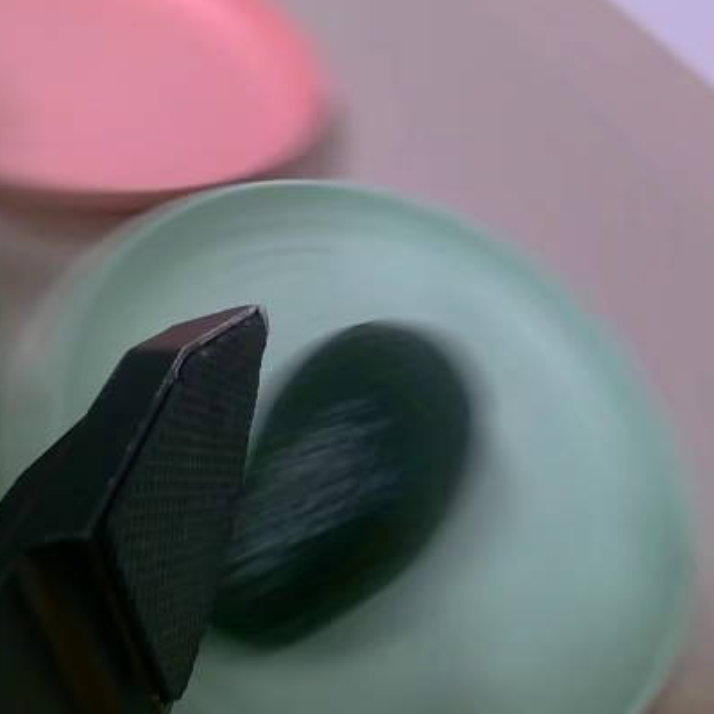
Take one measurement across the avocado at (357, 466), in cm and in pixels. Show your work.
True span ≈ 8.0 cm
Endpoints: (292, 642), (408, 330)
Span in pixels = √((408 − 292)² + (642 − 330)²) = 333 px
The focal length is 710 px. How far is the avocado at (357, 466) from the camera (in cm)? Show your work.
Distance = focal length × true span / span in pixels = 710 × 8.0 / 333 = 17.1 cm
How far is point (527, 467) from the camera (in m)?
0.228
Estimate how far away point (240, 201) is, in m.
0.231
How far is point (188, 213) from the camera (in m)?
0.214
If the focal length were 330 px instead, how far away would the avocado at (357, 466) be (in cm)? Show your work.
Distance = focal length × true span / span in pixels = 330 × 8.0 / 333 = 7.9 cm
